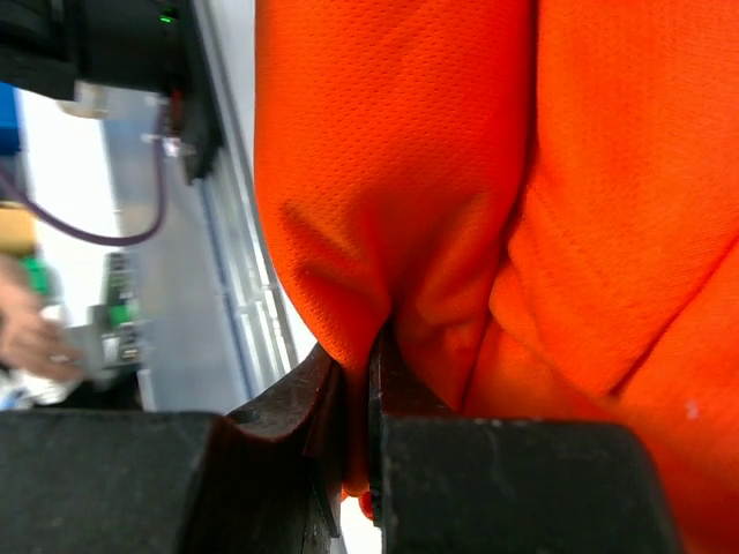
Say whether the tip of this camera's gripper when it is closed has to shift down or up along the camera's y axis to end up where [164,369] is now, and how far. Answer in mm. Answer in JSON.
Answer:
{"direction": "down", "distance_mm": 95}

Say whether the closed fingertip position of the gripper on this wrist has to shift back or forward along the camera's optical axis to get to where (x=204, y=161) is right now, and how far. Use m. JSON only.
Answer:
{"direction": "forward", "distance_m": 0.166}

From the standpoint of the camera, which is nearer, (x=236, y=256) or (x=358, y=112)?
(x=358, y=112)

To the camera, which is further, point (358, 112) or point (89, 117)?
point (89, 117)

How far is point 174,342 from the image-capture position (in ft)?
1.553

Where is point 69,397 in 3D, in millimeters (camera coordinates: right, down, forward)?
(-600, 239, 871)

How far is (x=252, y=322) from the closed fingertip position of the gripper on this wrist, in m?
0.158

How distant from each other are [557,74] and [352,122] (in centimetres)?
4.1

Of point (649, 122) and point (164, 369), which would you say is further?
point (164, 369)

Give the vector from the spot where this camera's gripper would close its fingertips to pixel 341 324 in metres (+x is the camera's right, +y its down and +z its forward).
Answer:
(-0.004, -0.006, -0.040)

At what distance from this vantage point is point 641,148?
0.256 ft

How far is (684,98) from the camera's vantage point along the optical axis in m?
0.073

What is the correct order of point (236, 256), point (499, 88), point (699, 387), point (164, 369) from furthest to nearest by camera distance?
point (164, 369) > point (236, 256) > point (499, 88) > point (699, 387)

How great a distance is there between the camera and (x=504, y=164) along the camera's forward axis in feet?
0.324

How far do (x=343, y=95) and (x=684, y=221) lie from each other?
65 mm

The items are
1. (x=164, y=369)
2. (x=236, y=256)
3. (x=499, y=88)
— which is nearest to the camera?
(x=499, y=88)

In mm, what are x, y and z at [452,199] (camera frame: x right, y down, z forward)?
(16, -17, 101)

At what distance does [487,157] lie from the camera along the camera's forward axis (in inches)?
3.80

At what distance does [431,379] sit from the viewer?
126 millimetres

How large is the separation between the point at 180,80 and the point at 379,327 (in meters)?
0.301

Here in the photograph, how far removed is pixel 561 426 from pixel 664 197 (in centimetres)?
6.0

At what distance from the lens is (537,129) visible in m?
0.100

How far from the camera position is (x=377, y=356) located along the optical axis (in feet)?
0.362

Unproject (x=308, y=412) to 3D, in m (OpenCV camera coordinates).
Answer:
(-0.012, 0.023, 0.076)

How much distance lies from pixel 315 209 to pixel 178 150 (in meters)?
0.310

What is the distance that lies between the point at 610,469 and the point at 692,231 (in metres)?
0.058

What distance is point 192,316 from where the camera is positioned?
0.408m
